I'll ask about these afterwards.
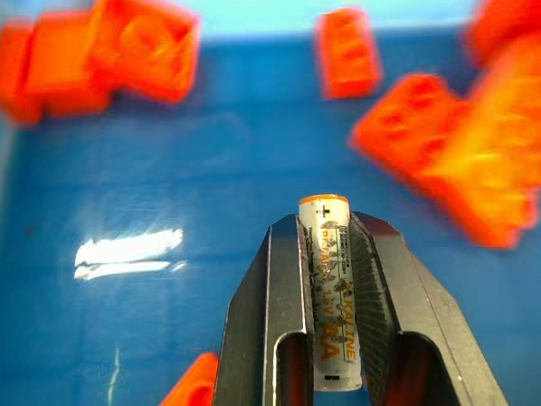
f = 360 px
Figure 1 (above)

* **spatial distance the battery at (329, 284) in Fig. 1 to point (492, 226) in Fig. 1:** 5.7 cm
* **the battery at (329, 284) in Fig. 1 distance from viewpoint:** 8.9 cm
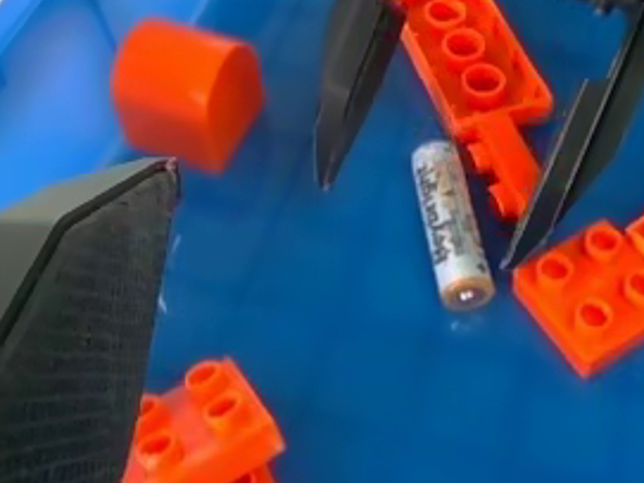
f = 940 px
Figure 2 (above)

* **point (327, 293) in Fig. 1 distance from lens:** 8.9 cm
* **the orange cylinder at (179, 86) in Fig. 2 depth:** 24.3 cm
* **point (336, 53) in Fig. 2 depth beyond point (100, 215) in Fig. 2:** 14.6 cm
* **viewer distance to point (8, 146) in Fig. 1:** 12.6 cm
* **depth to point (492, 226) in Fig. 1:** 10.7 cm
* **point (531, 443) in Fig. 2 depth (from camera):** 21.2 cm
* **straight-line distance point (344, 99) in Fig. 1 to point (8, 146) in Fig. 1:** 12.4 cm
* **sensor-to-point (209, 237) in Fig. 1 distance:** 11.9 cm
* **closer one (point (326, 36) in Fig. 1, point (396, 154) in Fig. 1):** point (396, 154) in Fig. 1
